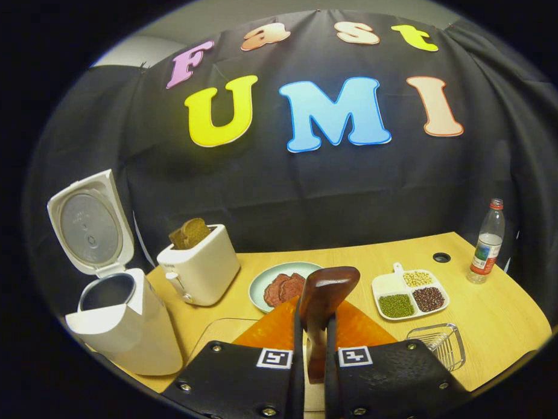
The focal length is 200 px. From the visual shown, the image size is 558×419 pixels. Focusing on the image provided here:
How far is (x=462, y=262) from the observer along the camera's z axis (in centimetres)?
30.9

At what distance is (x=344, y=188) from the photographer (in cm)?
58.6

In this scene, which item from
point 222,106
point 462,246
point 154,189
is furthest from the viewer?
point 154,189

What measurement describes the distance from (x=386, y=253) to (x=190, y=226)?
548 millimetres

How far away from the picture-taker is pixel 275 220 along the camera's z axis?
0.686 meters

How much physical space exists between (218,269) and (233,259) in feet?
0.288

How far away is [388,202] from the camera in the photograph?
1.815ft

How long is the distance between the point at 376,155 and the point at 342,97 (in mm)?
246

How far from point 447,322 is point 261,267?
51.6 centimetres

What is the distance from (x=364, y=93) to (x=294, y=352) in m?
0.699

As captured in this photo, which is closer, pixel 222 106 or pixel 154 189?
pixel 222 106

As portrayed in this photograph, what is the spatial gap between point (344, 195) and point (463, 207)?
0.470 metres

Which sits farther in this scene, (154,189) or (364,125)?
(154,189)

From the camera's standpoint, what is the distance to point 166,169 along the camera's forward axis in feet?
2.420

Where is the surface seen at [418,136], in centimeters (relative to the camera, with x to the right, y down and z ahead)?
(43.2, -27.5, 45.8)

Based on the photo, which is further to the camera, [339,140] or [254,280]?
[339,140]

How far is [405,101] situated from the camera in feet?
1.431

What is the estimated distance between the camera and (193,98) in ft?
2.038

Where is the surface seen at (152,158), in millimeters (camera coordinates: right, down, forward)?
(-611, -270, 741)

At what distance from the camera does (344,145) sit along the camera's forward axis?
54.8cm

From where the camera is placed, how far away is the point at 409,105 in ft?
1.434

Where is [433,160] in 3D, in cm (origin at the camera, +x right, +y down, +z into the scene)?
(49.1, -19.1, 46.0)

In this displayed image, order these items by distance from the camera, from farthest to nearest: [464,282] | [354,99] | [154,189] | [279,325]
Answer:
[154,189] > [354,99] > [464,282] > [279,325]
